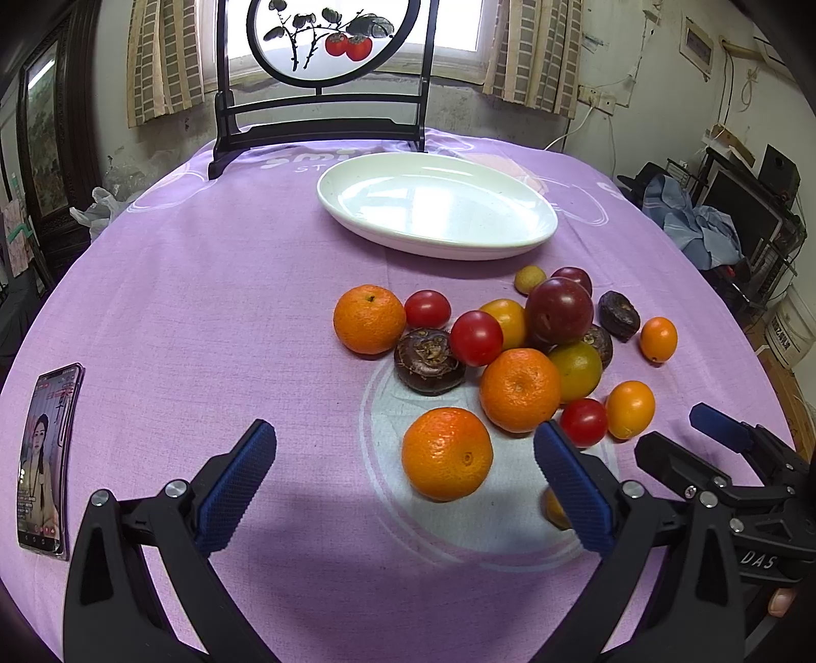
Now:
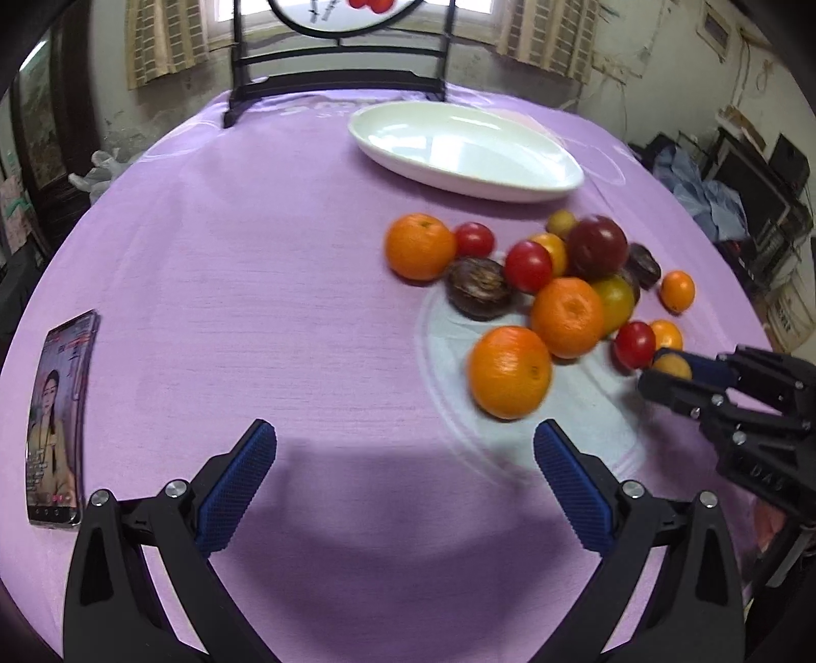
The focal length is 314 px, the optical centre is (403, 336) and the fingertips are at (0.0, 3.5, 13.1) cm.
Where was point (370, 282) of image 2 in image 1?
[319, 357]
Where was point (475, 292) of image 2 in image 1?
[419, 368]
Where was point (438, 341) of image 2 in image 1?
[381, 419]
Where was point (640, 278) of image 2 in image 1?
[616, 332]
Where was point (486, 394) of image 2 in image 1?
[417, 479]
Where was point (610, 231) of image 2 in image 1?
[572, 295]
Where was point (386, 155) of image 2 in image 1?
[347, 219]
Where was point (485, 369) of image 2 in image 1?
[413, 456]
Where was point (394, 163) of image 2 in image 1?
[356, 227]
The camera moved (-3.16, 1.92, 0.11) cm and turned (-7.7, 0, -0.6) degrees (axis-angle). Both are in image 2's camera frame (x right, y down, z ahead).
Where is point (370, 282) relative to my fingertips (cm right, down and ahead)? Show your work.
In image 1: (319, 357)
Lens distortion: small
With the camera's turn undone = (319, 357) rotated by (7.7, 0, 0.6) degrees = (319, 314)
Shift in x = 319 - 370 = -51 px
Pixels from centre = 319 - 403 = -84 px
Depth = (focal length · move right - pixels from centre · move ahead) / shift = (314 · (-3.16) - (-84) · 0.11) / (-51) = (-992.24 - (-9.24)) / (-51) = -983 / (-51) = 19.3 cm
Right of the camera = (x - centre x) · depth / focal length = (370 - 403) · 19.3 / 314 = -2.0 cm
Down from the camera = (y - centre y) · depth / focal length = (282 - 336) · 19.3 / 314 = -3.3 cm
Offset = (right, down, depth) - fingertips = (-2.0, -3.3, 19.3) - (0.0, 3.5, 13.1) = (-2.0, -6.8, 6.2) cm
Between the fingers? no
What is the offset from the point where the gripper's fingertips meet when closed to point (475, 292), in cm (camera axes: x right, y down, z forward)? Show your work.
In image 1: (419, 368)
Lens distortion: small
With the camera's turn undone = (419, 368) rotated by (7.7, 0, 0.6) degrees = (419, 326)
Shift in x = 419 - 475 = -56 px
Pixels from centre = 419 - 403 = 16 px
Depth = (focal length · move right - pixels from centre · move ahead) / shift = (314 · (-3.16) - 16 · 0.11) / (-56) = (-992.24 - 1.76) / (-56) = -994 / (-56) = 17.8 cm
Right of the camera = (x - centre x) · depth / focal length = (475 - 403) · 17.8 / 314 = 4.1 cm
Down from the camera = (y - centre y) · depth / focal length = (292 - 336) · 17.8 / 314 = -2.5 cm
Offset = (right, down, depth) - fingertips = (4.1, -2.5, 17.8) - (0.0, 3.5, 13.1) = (4.1, -6.0, 4.7) cm
Between the fingers? no
